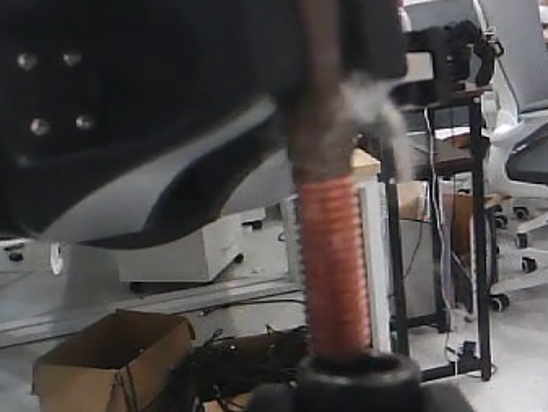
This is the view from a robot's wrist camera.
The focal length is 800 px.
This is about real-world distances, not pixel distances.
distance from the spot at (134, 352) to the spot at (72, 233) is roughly two hundred twenty-seven centimetres
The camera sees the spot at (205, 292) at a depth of three hundred fifteen centimetres.
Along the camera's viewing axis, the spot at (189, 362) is two hundred seventeen centimetres out.
